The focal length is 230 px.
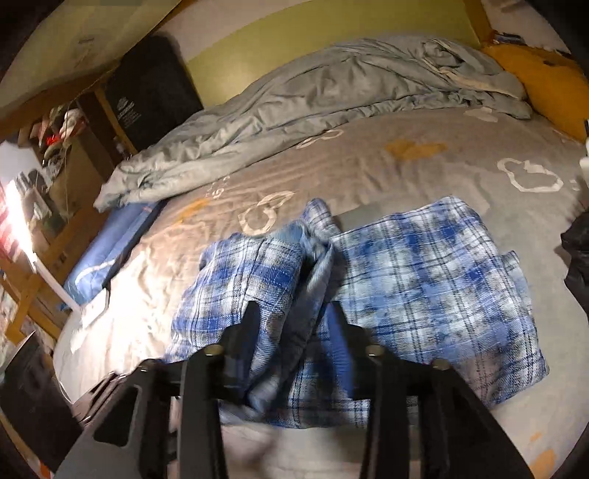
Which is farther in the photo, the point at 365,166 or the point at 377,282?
the point at 365,166

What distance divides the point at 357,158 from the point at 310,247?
30.5 cm

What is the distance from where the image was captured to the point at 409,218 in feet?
0.667

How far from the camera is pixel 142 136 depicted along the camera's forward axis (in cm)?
94.6

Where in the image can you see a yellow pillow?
[552, 85]

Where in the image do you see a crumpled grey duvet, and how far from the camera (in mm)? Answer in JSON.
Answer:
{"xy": [313, 103], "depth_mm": 599}

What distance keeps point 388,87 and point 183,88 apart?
0.927 m

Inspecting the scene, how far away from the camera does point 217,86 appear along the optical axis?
84.2cm

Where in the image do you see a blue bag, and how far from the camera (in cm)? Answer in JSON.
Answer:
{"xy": [110, 243], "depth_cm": 56.9}

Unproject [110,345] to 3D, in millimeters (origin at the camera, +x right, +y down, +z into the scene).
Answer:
(-374, 197, 316)

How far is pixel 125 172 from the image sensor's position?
639 millimetres

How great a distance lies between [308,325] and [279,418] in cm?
8.3

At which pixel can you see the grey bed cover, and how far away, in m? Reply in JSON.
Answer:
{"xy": [405, 173], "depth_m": 0.337}

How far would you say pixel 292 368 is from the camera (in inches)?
6.41

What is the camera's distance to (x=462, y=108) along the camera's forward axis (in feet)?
1.448

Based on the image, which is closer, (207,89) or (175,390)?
(175,390)

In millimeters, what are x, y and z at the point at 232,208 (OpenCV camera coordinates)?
(-143, -93, 511)

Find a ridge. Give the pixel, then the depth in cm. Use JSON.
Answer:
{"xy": [316, 251], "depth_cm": 22.2}

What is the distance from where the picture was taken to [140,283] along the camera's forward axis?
16.82 inches

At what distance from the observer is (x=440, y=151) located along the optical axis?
34.1cm

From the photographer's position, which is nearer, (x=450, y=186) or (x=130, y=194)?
(x=450, y=186)

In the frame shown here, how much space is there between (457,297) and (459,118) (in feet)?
1.818
